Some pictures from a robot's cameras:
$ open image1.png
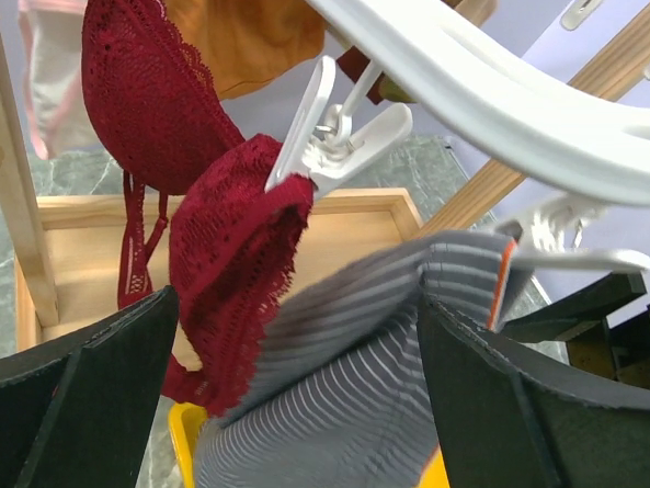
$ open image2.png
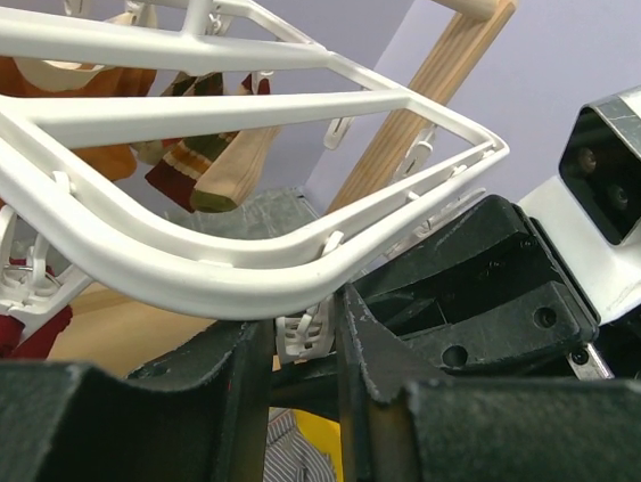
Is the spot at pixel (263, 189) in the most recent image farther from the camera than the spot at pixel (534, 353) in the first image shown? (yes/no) Yes
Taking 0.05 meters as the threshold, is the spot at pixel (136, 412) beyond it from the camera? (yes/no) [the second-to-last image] Yes
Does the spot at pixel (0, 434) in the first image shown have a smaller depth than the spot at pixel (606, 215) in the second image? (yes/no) Yes
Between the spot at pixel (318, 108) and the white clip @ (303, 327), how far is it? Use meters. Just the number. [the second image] 0.102
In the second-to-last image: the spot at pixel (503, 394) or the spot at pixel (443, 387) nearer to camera spot at pixel (503, 394)
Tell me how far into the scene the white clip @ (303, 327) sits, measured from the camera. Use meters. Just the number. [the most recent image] 0.163
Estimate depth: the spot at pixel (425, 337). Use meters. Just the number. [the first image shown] 0.138
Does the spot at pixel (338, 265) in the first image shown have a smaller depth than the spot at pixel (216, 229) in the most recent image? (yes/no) Yes
